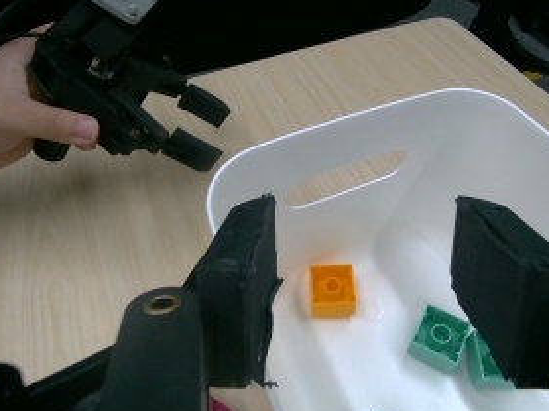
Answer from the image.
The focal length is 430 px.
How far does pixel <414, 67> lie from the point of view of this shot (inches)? 19.3 in
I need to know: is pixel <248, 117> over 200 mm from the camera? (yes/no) Yes
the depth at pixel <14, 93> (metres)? 0.300 m
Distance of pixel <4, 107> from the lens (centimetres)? 29.3 cm
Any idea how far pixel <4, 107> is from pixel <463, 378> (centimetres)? 34.6 cm
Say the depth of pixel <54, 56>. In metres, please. 0.287 m
